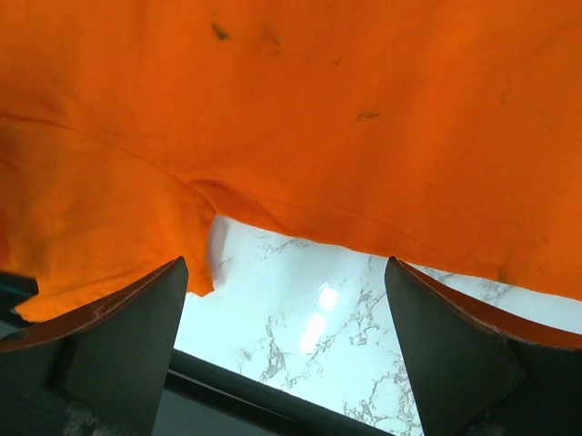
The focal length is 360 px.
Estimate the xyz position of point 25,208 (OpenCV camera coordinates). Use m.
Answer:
(-0.191, -0.008, 0.254)

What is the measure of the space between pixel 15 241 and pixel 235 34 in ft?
0.713

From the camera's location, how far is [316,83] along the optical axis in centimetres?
21.9

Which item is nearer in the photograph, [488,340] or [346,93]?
[488,340]

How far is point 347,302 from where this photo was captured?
0.245 m

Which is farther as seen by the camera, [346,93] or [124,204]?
[124,204]

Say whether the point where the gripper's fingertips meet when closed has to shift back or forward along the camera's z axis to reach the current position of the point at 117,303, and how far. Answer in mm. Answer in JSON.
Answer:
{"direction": "back", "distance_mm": 52}

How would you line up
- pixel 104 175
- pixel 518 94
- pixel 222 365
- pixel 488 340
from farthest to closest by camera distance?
1. pixel 222 365
2. pixel 104 175
3. pixel 518 94
4. pixel 488 340

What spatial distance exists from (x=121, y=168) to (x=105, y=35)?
0.084m

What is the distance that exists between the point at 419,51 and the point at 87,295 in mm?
279

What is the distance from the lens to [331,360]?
0.254 meters

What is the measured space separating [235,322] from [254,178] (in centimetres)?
10.5

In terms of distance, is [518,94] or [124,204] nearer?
[518,94]

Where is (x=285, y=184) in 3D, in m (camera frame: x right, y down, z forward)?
(-0.003, -0.022, 0.232)

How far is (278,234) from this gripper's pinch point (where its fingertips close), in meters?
0.093

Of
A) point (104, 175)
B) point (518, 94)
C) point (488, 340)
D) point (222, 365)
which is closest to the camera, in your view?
point (488, 340)

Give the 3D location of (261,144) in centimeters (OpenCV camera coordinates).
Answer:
(-1.8, -4.7, 22.8)

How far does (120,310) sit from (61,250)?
20.5 cm

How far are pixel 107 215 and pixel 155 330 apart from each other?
0.533ft

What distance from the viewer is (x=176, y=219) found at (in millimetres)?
242

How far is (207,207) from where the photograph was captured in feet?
0.783

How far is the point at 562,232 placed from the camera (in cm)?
22.0

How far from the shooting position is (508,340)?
0.068 meters

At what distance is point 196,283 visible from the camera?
239mm

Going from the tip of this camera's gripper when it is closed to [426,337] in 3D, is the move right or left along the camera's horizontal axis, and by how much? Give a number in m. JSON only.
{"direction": "right", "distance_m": 0.043}

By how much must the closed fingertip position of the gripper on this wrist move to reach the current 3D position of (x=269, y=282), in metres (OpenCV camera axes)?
(-0.012, 0.023, 0.099)

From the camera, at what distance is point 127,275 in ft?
0.834
